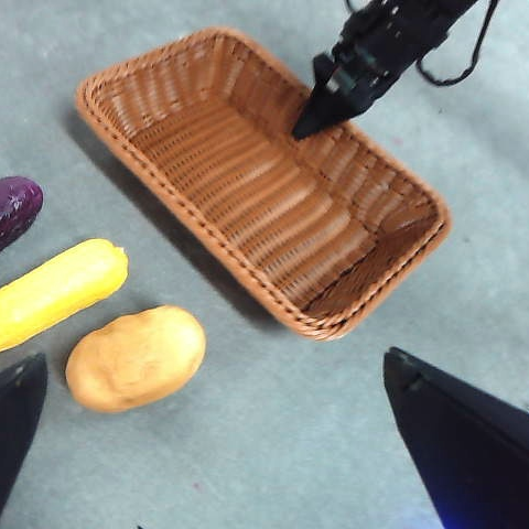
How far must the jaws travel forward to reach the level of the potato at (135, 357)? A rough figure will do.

Approx. 16cm.

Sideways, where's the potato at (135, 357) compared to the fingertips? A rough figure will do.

5cm left.

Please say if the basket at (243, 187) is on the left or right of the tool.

Right.

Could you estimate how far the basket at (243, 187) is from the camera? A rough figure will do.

Approx. 47cm.

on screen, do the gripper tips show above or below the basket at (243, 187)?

Below.

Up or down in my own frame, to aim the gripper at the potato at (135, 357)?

Down.

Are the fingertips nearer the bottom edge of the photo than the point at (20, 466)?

No.

